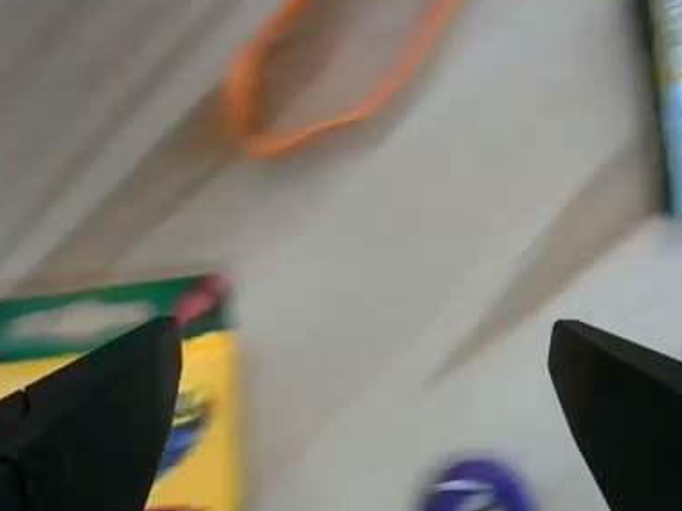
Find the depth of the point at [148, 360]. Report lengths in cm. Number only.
8.8
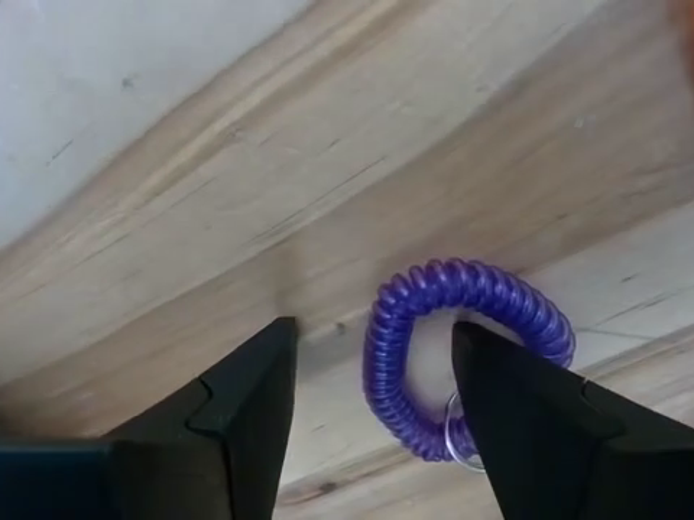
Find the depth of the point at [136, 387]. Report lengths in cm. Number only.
10.4
